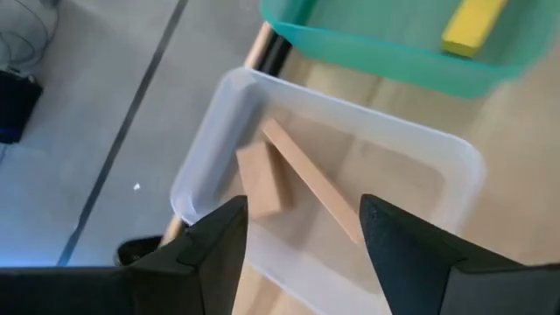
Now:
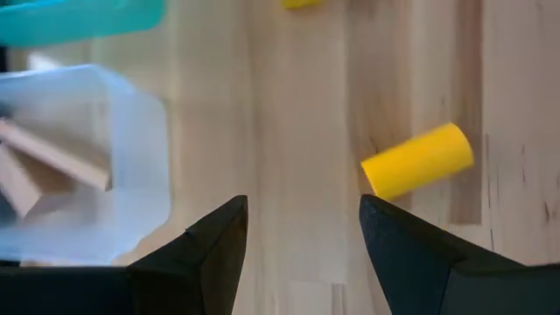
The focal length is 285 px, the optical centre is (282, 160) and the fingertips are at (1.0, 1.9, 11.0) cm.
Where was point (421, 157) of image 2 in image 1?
out of view
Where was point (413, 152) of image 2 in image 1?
out of view
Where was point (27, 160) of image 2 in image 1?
[277, 166]
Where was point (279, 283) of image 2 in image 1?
out of view
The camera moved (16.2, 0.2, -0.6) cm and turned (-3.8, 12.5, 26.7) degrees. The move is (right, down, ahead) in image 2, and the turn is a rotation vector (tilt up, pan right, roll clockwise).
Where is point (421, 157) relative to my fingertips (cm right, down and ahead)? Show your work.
Same point in image 1: out of view, so can't triangulate
Estimated depth ~ 17.0 cm
Right of the camera = (x - centre x) * depth / focal length = (421 - 282) * 17.0 / 285 = 8.3 cm
Down from the camera = (y - centre y) * depth / focal length = (157 - 160) * 17.0 / 285 = -0.2 cm
From the fingertips = (right, down, depth) - fingertips = (8.3, -0.2, 17.0) - (1.0, 1.9, 11.0) = (7.3, -2.1, 6.0) cm
If I closed now, would that point be between the fingertips? no
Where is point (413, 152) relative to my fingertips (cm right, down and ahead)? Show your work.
Same point in image 1: out of view, so can't triangulate
Estimated depth ~ 17.3 cm
Right of the camera = (x - centre x) * depth / focal length = (413 - 282) * 17.3 / 285 = 8.0 cm
Down from the camera = (y - centre y) * depth / focal length = (152 - 160) * 17.3 / 285 = -0.5 cm
From the fingertips = (right, down, depth) - fingertips = (8.0, -0.5, 17.3) - (1.0, 1.9, 11.0) = (7.0, -2.4, 6.3) cm
If I closed now, would that point be between the fingertips? no
